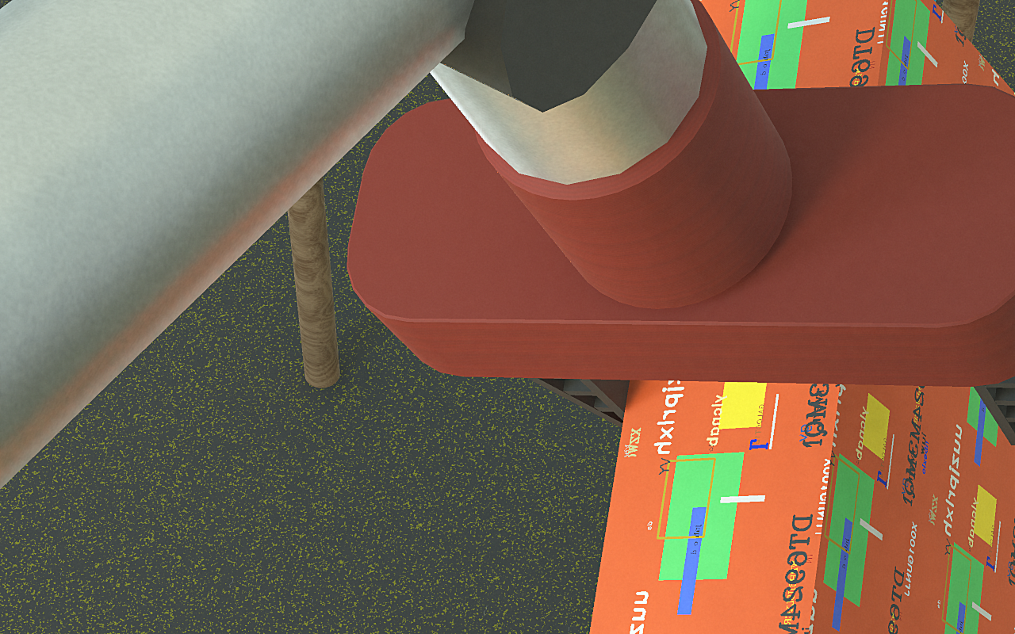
Subtracting the depth of the point at [175, 47] from that of the point at [760, 574] gives 0.251 meters.
Subtracting the depth of the point at [237, 204] from that of the point at [902, 149] gives 0.171 meters.
Subtracting the depth of the point at [274, 119] from that of the point at [917, 499] gives 0.278 meters.
